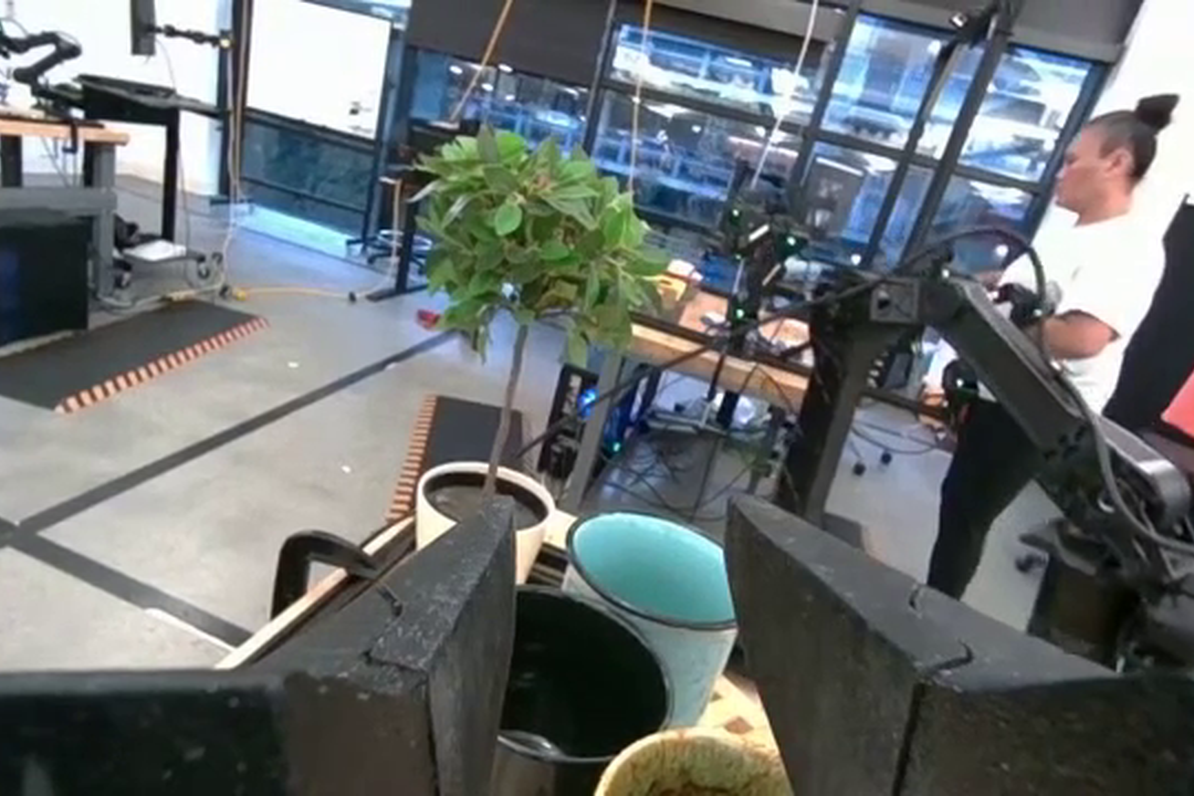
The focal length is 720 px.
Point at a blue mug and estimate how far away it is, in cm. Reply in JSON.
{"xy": [611, 540], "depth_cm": 44.6}
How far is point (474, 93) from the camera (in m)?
4.872
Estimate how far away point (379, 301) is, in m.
5.115
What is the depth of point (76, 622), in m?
1.767
